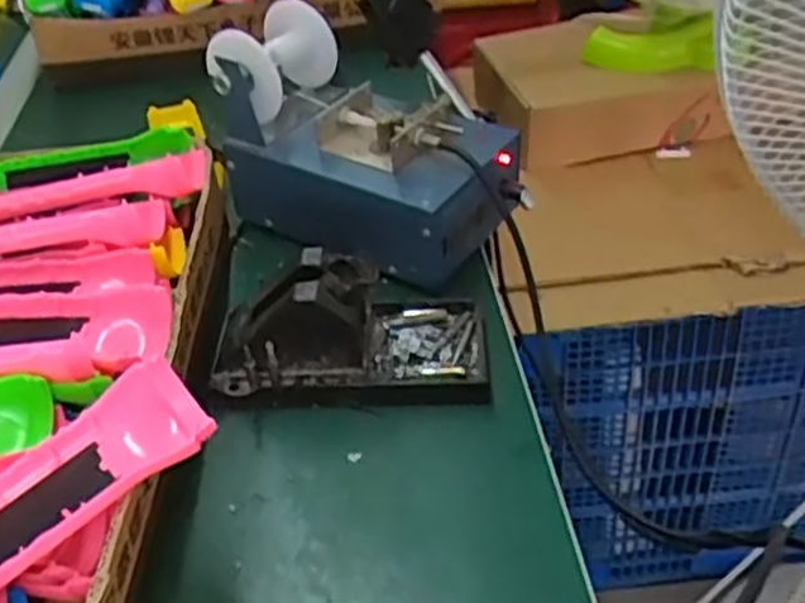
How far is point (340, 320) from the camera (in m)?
0.461
